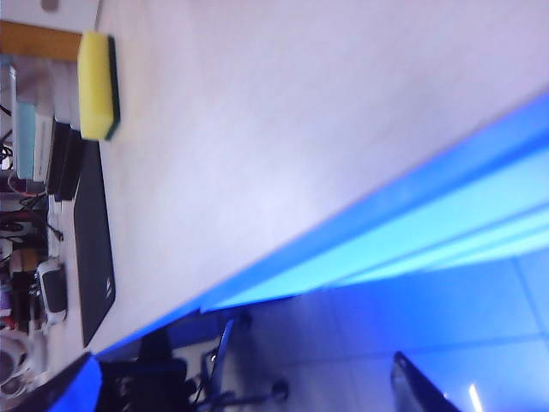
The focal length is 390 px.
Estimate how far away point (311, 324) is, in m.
1.362
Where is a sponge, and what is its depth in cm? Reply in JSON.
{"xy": [98, 81], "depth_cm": 43.4}
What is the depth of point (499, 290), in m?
0.823
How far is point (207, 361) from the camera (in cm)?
184.8
